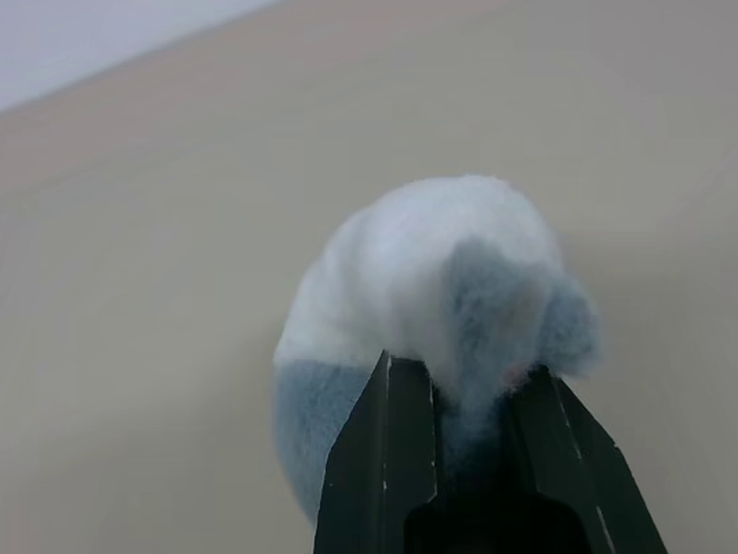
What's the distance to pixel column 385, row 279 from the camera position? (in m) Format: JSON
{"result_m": 0.080}
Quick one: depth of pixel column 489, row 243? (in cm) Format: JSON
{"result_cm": 7.1}
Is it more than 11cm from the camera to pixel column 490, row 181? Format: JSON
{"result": false}
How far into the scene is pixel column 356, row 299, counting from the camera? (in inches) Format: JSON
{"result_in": 3.5}
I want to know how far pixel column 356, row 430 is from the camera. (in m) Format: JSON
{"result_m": 0.065}
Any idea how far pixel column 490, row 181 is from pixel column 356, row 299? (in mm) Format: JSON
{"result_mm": 29}
